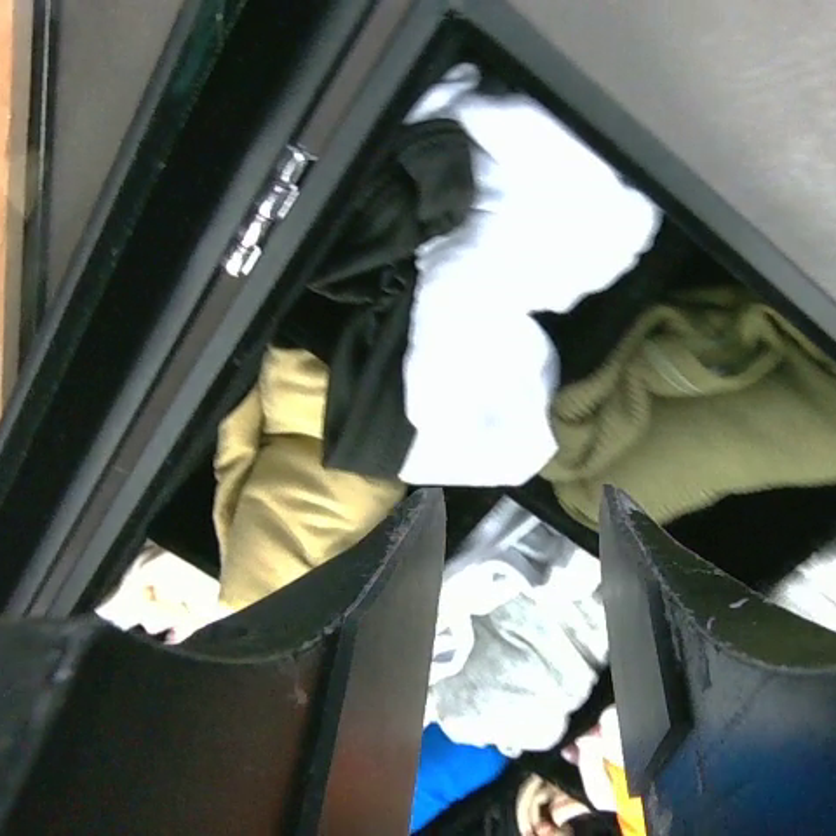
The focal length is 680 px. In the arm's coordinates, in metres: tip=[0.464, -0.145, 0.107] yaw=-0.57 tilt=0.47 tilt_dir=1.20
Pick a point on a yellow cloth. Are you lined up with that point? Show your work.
Yellow cloth: at (716, 401)
Where the gripper would land: (528, 460)
Offset right in the image ≈ 0.046 m
Offset up in the image ≈ 0.014 m
Image right, in the arm's axes = (cos(yaw), sin(yaw)) = (cos(-0.57), sin(-0.57)) = (0.842, -0.540)
Image up, in the arm's axes = (-sin(yaw), cos(yaw)) = (0.540, 0.842)
Move = offset right × image right + offset up × image up = 0.046 × (0.842, -0.540) + 0.014 × (0.540, 0.842) = (0.046, -0.013) m
New position = tip + move = (0.464, -0.145) + (0.046, -0.013) = (0.510, -0.158) m
Length of the move = √(0.046² + (-0.013)²) = 0.048 m
Lined up (within 0.02 m)? 0.048 ≥ 0.02, so no
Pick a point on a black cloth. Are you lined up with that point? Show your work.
Black cloth: at (413, 199)
Where the gripper would land: (528, 460)
Offset right in the image ≈ -0.023 m
Offset up in the image ≈ 0.062 m
Image right, in the arm's axes = (cos(yaw), sin(yaw)) = (cos(-0.57), sin(-0.57)) = (0.842, -0.540)
Image up, in the arm's axes = (-sin(yaw), cos(yaw)) = (0.540, 0.842)
Move = offset right × image right + offset up × image up = -0.023 × (0.842, -0.540) + 0.062 × (0.540, 0.842) = (0.014, 0.065) m
New position = tip + move = (0.464, -0.145) + (0.014, 0.065) = (0.478, -0.080) m
Length of the move = √(0.014² + 0.065²) = 0.066 m
Lined up (within 0.02 m)? 0.066 ≥ 0.02, so no
